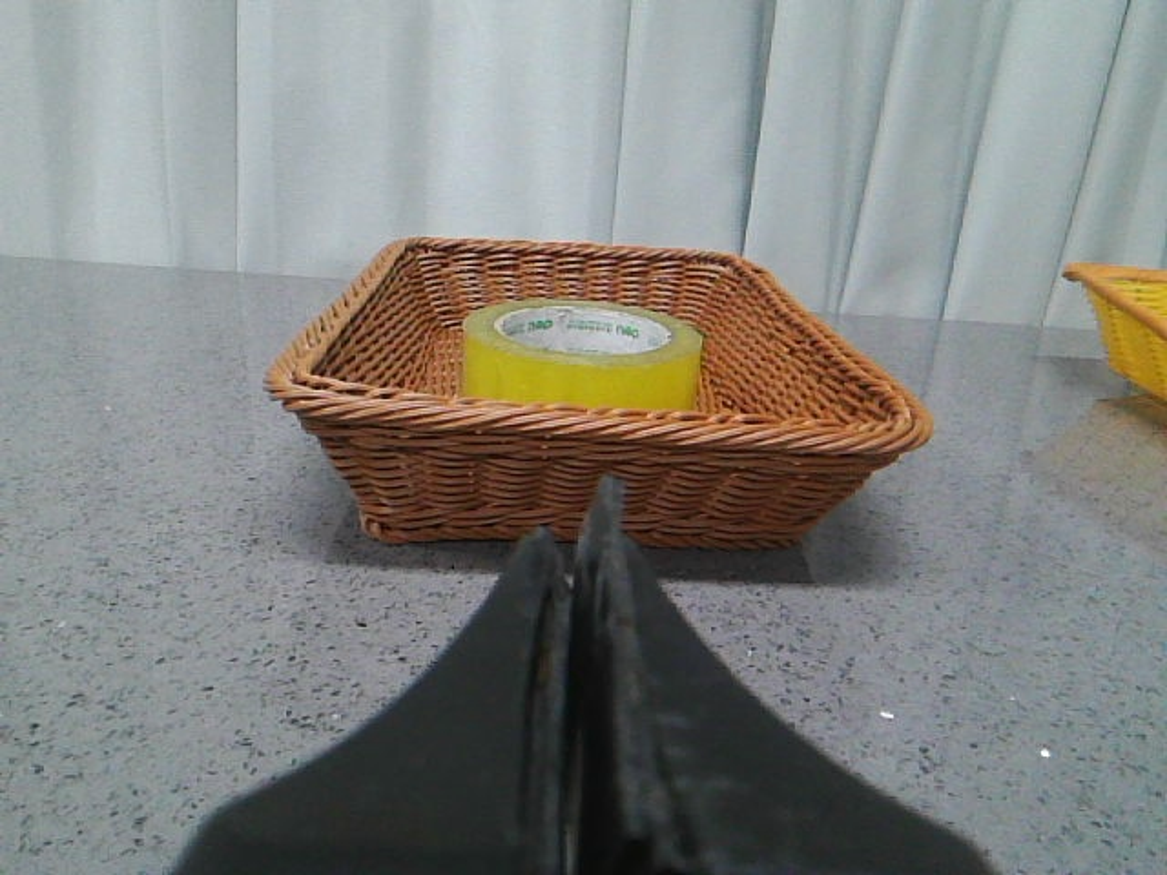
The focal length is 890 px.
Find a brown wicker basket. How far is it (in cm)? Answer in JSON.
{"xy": [775, 482], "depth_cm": 32.0}
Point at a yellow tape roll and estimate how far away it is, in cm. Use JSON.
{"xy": [560, 363], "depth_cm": 36.3}
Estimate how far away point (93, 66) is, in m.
0.705
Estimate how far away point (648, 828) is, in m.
0.062
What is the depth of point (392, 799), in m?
0.060
